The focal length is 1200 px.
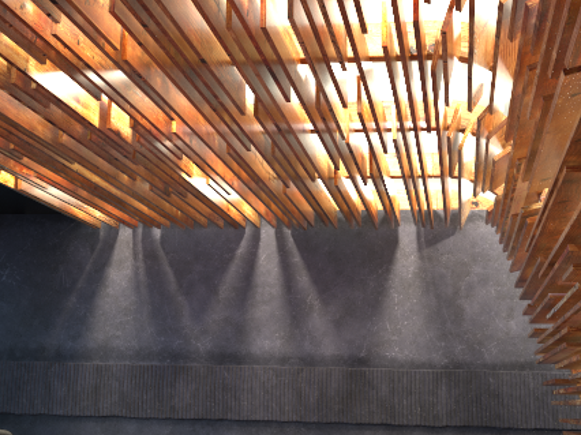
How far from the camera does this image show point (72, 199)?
382 inches

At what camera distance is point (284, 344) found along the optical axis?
1077 centimetres

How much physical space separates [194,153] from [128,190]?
65.2 inches

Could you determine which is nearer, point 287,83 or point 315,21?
point 315,21

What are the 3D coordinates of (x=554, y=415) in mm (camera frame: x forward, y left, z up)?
(10376, -2141, -1573)

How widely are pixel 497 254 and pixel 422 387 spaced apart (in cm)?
130

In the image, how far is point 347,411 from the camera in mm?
10597

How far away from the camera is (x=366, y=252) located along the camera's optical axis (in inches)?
425

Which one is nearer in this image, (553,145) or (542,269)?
(553,145)

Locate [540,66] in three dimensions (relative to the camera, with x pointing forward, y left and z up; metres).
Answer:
(4.40, -0.91, 0.55)

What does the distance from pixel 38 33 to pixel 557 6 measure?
7.47 feet

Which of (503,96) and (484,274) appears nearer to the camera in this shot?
(503,96)

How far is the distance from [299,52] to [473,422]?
17.5 ft

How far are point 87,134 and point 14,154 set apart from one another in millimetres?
729

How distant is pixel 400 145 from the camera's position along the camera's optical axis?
7.59 metres

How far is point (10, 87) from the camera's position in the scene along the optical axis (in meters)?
5.97

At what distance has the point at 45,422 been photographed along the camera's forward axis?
431 inches

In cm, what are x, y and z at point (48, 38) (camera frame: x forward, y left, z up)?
(509, 105, 76)

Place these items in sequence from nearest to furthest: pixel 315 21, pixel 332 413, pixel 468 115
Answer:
1. pixel 315 21
2. pixel 468 115
3. pixel 332 413

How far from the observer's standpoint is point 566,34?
12.3 feet

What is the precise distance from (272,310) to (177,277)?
0.90 metres

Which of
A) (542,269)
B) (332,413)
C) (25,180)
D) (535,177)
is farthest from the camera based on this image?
(332,413)

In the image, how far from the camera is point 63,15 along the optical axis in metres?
5.08
